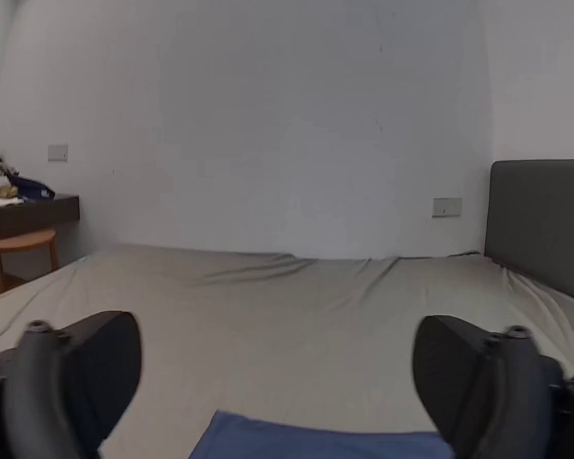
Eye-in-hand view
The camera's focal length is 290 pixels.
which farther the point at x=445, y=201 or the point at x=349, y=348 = The point at x=445, y=201.
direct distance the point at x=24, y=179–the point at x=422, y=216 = 2.0 m.
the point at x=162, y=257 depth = 1.3 m.
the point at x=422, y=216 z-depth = 1.4 m.
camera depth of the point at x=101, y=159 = 1.4 m.
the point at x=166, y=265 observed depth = 1.2 m.
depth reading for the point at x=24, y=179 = 1.1 m.
